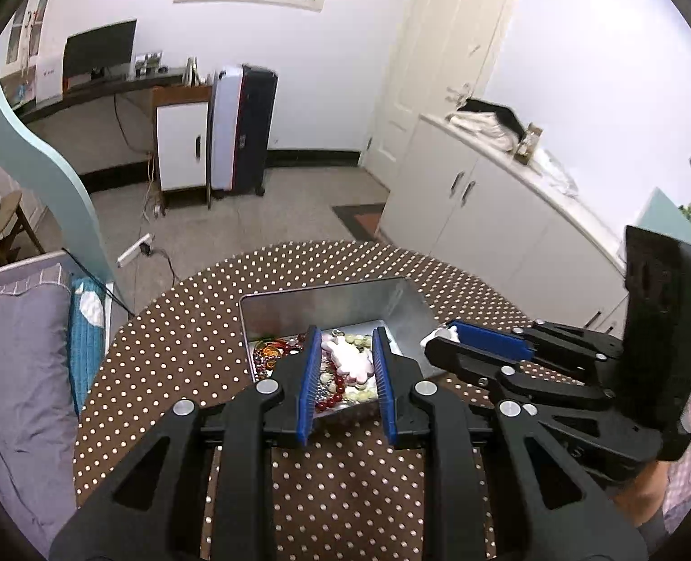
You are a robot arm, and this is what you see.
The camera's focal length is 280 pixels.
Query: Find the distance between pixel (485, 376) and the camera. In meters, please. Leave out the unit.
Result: 0.12
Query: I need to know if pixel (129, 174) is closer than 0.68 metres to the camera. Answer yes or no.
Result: No
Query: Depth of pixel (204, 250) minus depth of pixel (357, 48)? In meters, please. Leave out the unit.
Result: -0.36
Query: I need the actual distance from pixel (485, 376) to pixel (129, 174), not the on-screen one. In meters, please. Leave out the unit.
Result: 2.21
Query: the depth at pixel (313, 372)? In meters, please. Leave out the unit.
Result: 0.09
